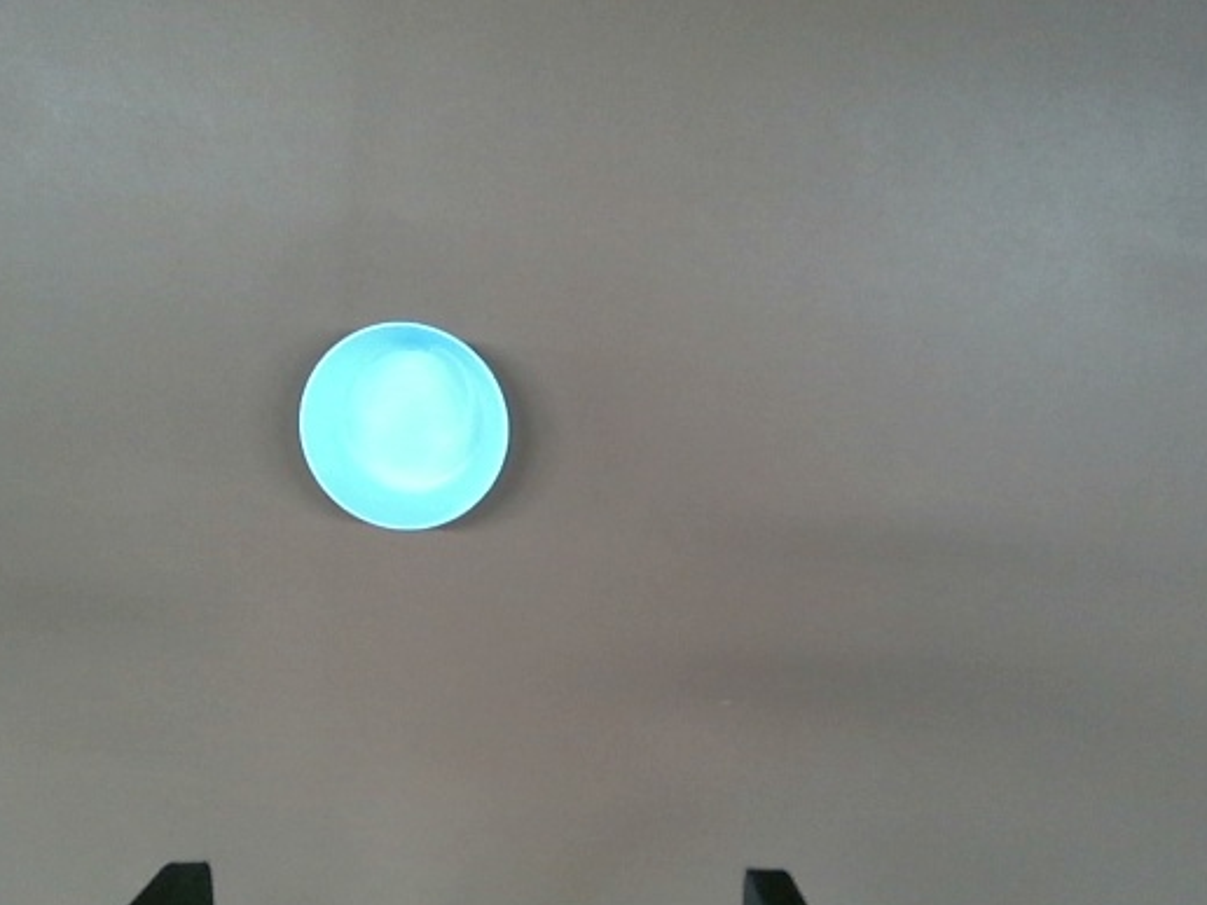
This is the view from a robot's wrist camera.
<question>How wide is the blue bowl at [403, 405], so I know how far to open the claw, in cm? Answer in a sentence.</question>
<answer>Width-wise, the blue bowl at [403, 405] comes in at 12.1 cm.</answer>
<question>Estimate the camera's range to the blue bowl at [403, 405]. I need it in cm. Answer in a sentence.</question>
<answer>Relative to the camera, the blue bowl at [403, 405] sits at a depth of 55.8 cm.</answer>
